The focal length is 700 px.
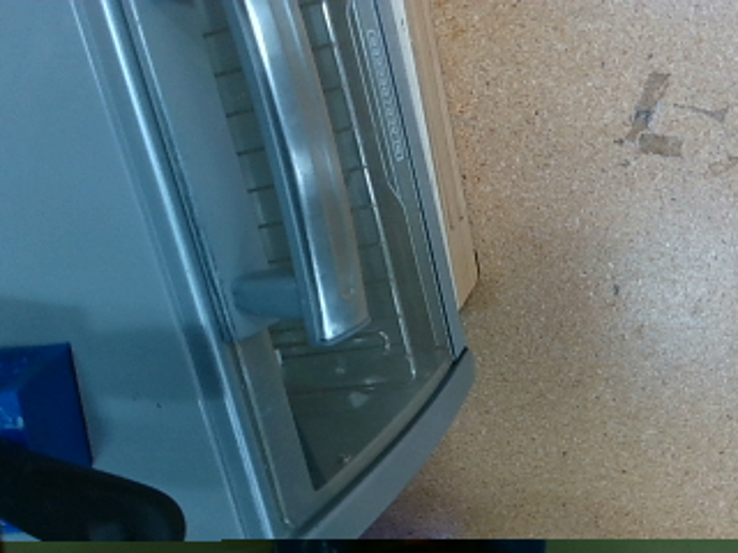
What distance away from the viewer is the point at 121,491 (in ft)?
0.586

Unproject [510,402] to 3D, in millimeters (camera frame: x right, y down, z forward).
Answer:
(87, 85, 472)

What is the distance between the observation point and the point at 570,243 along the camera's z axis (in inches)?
16.96

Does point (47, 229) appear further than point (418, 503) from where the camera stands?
No

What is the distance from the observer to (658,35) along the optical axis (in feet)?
1.265

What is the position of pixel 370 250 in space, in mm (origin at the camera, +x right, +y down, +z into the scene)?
(-5, -12, 328)

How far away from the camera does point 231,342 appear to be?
235 mm

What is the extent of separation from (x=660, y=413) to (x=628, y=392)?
0.023 m

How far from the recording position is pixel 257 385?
243 millimetres

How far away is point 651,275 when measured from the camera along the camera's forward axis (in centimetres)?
42.2

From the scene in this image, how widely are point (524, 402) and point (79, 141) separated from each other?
336mm

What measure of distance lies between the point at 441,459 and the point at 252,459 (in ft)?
0.915

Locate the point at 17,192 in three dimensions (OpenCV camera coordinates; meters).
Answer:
(-0.119, -0.027, 0.233)

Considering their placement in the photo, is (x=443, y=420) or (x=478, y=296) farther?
(x=478, y=296)

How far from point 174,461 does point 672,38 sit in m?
0.330

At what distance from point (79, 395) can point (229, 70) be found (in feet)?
0.407

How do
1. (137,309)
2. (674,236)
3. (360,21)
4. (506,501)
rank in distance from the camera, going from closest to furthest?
(137,309), (360,21), (674,236), (506,501)

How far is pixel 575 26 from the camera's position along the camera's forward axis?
15.60 inches

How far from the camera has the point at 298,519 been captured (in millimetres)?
256

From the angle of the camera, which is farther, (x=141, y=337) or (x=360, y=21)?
(x=360, y=21)

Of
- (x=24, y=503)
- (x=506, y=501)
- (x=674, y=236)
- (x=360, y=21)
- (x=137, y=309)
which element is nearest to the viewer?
(x=24, y=503)

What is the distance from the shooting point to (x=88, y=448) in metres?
0.254

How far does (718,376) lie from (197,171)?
0.344 meters
